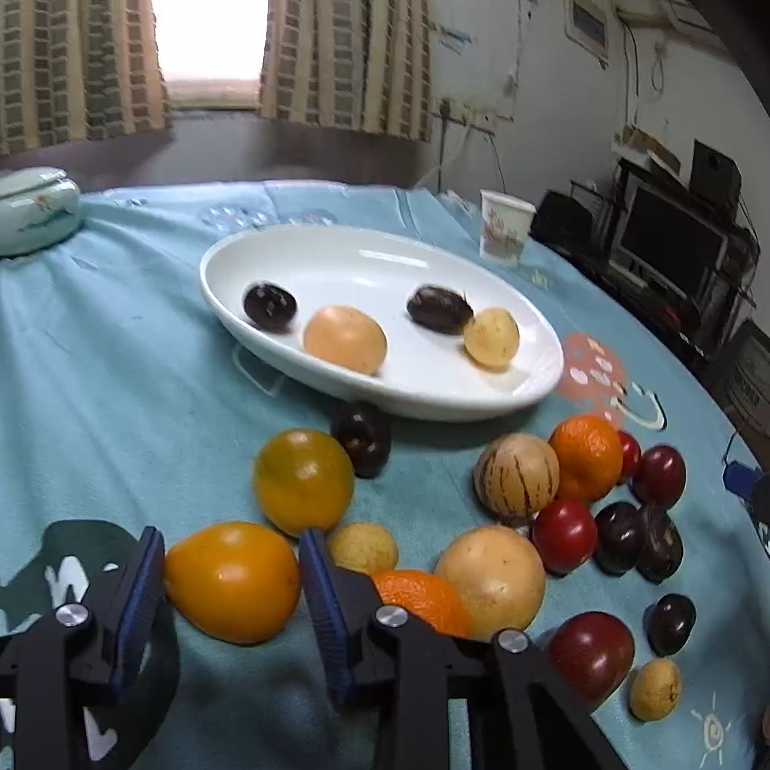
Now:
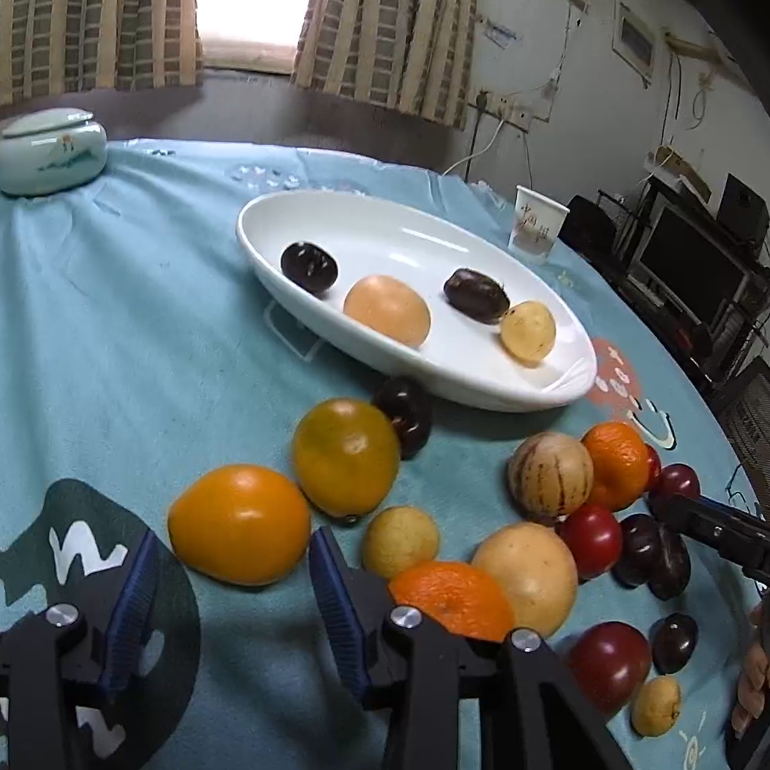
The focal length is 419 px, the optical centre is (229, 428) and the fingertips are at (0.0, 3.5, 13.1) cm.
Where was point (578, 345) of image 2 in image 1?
[544, 344]
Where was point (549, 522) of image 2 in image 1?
[520, 521]
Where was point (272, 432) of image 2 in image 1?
[240, 465]
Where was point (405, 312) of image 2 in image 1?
[360, 339]
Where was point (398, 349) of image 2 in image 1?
[351, 377]
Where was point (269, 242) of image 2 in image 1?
[232, 286]
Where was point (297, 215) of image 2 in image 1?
[261, 255]
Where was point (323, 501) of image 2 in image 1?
[284, 524]
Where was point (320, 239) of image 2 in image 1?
[282, 276]
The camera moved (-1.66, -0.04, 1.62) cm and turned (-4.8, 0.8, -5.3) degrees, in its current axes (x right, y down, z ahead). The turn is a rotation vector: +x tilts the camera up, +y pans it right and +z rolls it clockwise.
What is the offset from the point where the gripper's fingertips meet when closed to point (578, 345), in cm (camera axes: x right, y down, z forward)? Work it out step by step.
Match in image 1: (544, 344)
Lens distortion: too large to triangulate
Depth by eye ~ 20.7 cm
Right of the camera ~ 23.8 cm
Down from the camera ~ -5.7 cm
Offset = (right, down, depth) - fingertips = (23.8, -5.7, 20.7) - (0.0, 3.5, 13.1) = (23.8, -9.2, 7.6) cm
Between the fingers? no
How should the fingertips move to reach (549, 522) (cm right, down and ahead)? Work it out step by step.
Match in image 1: (520, 521)
Lens distortion: too large to triangulate
Depth by eye ~ 14.8 cm
Right of the camera ~ 14.7 cm
Down from the camera ~ 4.3 cm
Offset = (right, down, depth) - fingertips = (14.7, 4.3, 14.8) - (0.0, 3.5, 13.1) = (14.7, 0.8, 1.7) cm
Between the fingers? no
